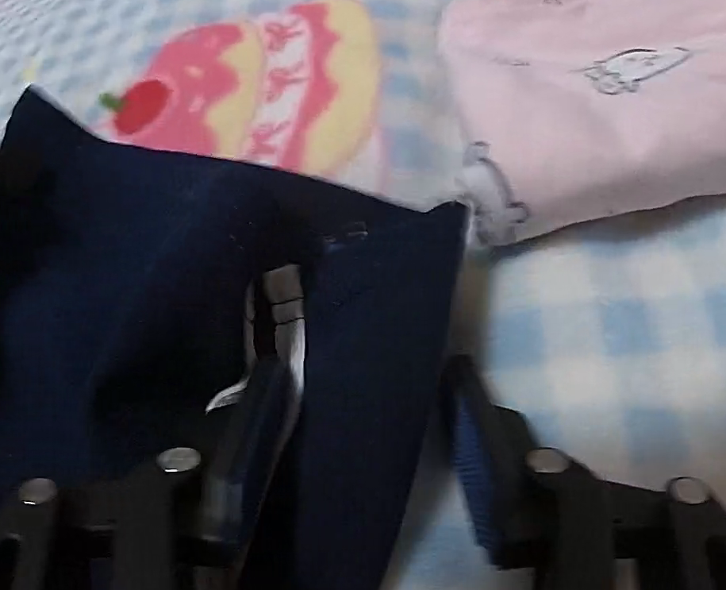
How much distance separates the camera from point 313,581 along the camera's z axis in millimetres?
105

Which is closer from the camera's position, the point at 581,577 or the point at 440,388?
the point at 581,577

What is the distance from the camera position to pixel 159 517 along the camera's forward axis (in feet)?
0.211

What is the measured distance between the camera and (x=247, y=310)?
0.127 meters

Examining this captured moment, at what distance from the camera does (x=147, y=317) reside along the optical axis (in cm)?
11.9

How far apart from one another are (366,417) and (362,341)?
0.062 feet

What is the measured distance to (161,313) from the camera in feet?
0.392

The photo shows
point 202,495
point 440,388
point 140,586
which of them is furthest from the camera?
point 440,388

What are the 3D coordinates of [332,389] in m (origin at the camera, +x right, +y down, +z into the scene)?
(-0.007, 0.023, 0.116)

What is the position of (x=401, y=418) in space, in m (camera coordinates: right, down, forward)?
(0.009, 0.029, 0.111)

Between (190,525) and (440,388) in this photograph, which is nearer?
(190,525)

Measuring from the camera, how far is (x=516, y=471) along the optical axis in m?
0.079

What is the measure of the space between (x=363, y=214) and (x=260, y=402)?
6.1 centimetres

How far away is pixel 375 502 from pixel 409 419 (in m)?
0.022

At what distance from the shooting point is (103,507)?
0.226 ft

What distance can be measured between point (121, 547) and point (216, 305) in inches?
2.96

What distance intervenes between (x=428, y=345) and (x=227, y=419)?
49 millimetres

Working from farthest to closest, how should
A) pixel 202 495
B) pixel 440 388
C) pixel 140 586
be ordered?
pixel 440 388
pixel 202 495
pixel 140 586

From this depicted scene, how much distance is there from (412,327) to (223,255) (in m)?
0.052

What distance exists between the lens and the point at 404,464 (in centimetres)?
10.9

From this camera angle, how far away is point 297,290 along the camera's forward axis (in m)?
0.132

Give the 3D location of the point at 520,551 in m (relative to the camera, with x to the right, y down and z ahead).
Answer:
(0.025, 0.042, 0.069)
